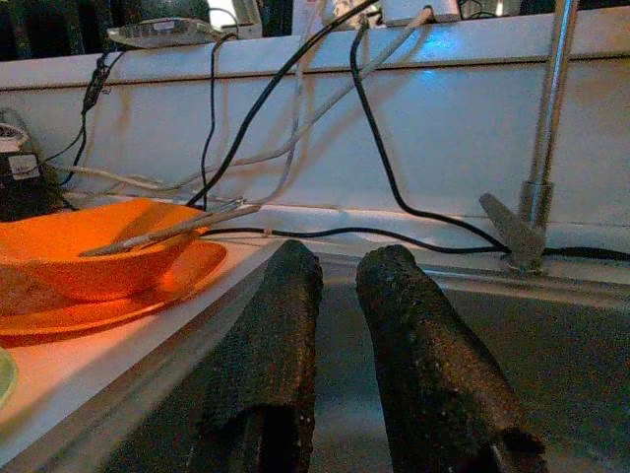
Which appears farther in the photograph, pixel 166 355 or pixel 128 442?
pixel 166 355

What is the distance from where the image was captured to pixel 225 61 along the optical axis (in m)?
0.465

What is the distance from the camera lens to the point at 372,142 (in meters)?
0.431

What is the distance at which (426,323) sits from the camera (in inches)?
2.67

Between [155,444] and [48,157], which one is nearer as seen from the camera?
[155,444]

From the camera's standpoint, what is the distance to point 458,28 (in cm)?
37.3

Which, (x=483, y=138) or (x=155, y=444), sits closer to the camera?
(x=155, y=444)

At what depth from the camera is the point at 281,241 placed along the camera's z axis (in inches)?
18.83

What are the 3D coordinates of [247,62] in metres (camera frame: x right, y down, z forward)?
(-0.077, -0.195, 0.454)

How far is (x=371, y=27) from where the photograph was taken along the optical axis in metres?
0.407

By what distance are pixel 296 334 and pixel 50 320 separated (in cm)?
31.0

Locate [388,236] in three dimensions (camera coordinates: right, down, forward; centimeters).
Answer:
(8.4, 0.5, 44.9)

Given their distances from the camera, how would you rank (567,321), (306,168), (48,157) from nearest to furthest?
(567,321), (306,168), (48,157)

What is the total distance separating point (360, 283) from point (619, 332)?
326mm

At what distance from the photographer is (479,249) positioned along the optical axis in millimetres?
411

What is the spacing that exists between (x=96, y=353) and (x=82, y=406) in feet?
0.197

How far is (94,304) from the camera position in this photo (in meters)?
0.336

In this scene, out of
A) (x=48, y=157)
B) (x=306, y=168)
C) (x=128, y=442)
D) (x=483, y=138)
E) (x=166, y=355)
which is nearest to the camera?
(x=128, y=442)

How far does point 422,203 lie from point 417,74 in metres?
0.133

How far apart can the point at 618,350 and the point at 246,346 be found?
0.369m

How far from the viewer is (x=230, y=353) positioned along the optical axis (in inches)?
2.58

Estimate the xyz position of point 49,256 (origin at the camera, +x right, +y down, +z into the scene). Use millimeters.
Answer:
(-251, 23, 374)

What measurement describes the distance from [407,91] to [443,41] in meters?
0.055
